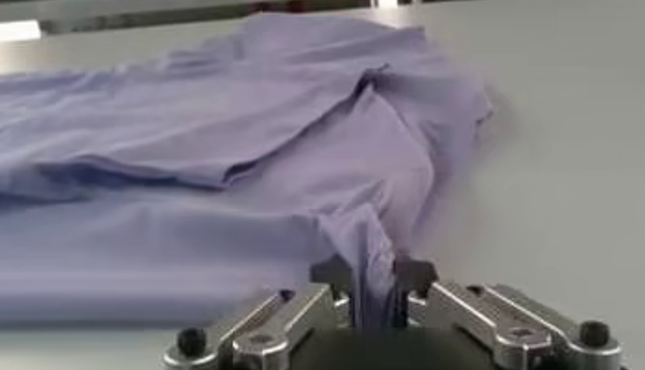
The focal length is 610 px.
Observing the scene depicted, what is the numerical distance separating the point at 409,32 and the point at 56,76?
0.912 feet

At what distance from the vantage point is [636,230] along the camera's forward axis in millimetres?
248

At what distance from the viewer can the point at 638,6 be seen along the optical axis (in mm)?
467

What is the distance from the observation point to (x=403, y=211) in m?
0.280

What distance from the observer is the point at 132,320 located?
268 millimetres

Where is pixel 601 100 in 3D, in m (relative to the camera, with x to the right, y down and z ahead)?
(0.164, -0.049, 0.347)

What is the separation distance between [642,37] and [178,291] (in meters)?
0.354

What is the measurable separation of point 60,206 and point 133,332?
0.332 ft

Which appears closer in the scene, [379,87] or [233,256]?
[233,256]

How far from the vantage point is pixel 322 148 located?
13.17 inches

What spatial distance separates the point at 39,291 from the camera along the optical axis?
0.866ft

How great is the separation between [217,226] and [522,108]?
19.0 centimetres

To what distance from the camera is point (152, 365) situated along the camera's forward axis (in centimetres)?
23.2

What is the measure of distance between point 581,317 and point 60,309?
203 millimetres

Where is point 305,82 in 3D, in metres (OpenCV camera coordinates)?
(-0.011, -0.069, 0.408)

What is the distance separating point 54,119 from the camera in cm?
41.8

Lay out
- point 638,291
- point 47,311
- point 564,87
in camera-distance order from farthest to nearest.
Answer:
point 564,87, point 47,311, point 638,291

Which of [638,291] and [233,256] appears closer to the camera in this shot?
[638,291]

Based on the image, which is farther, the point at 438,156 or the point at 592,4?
the point at 592,4

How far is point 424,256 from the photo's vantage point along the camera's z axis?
26.0 cm

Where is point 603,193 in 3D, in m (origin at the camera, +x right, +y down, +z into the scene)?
(0.129, 0.004, 0.274)

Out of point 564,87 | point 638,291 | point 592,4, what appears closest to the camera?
point 638,291

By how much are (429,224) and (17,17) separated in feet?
3.892
